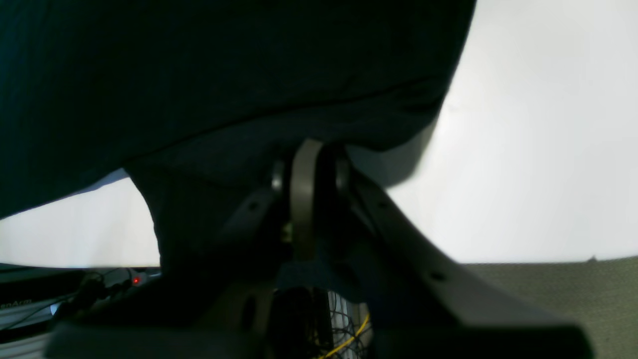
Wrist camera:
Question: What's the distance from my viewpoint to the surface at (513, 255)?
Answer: Approximately 14.0 cm.

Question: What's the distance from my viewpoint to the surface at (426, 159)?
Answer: Approximately 15.7 cm.

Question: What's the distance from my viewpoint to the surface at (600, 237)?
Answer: Approximately 12.9 cm.

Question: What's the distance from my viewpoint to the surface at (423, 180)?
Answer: Approximately 15.7 cm.

